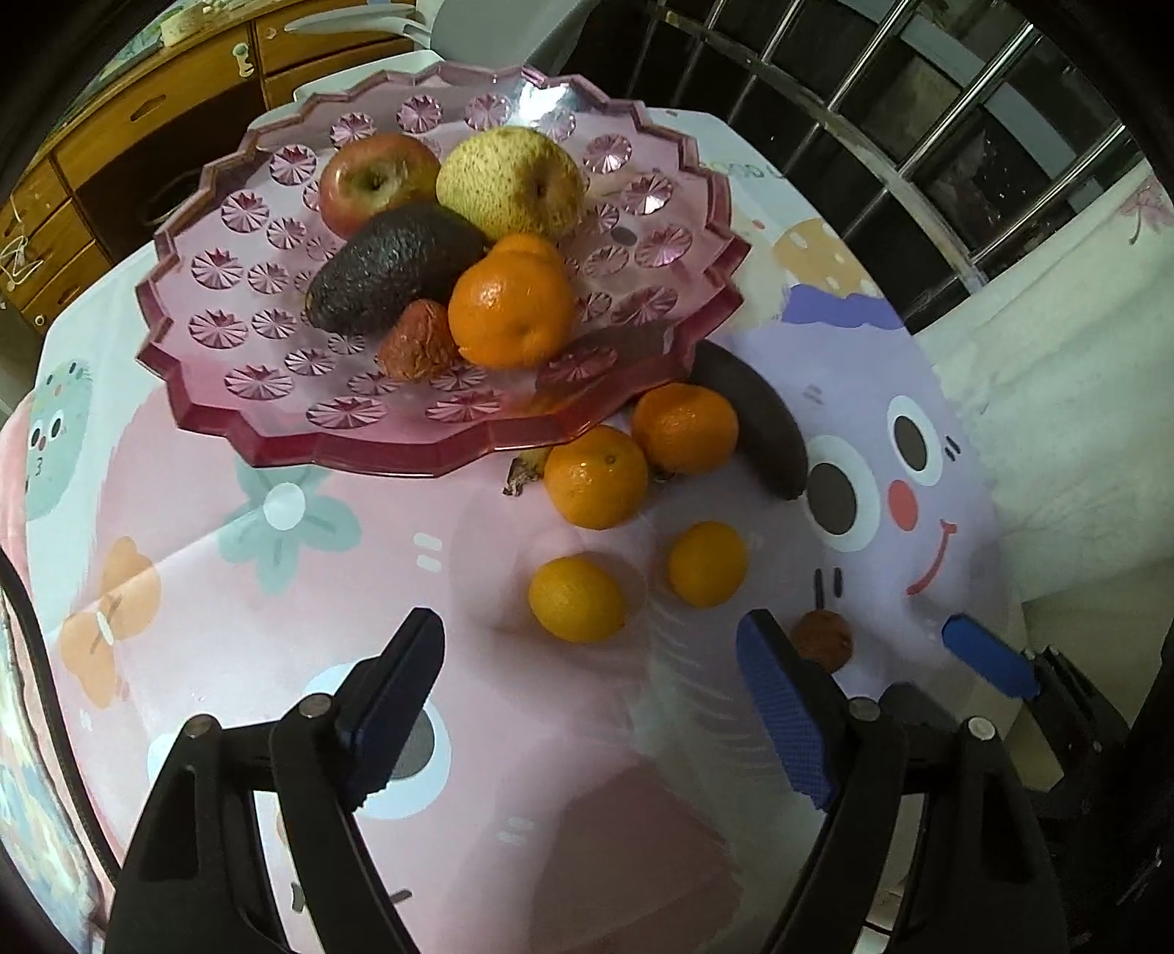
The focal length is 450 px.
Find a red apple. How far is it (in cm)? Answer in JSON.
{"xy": [376, 173], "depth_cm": 15.7}
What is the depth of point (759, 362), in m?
0.237
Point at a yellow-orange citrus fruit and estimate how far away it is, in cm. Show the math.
Location: (596, 475)
Opposite edges: (552, 503), (644, 457)
Size in pixels = sqrt((644 - 552)^2 + (503 - 457)^2) = 103 px
Actual size ≈ 3.9 cm
Depth = focal length * actual size / size in pixels = 450 * 3.9 / 103 = 17.0 cm
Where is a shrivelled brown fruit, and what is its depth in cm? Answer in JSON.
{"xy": [821, 637], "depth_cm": 17.9}
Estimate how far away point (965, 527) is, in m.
0.250
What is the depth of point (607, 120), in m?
0.197
